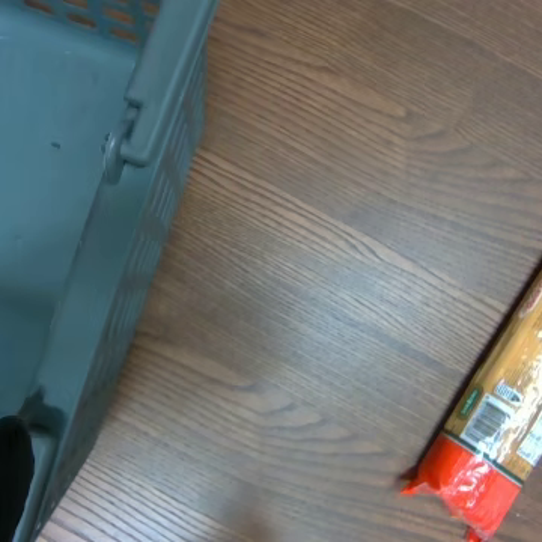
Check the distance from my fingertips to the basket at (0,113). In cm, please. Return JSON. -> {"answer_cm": 43.3}
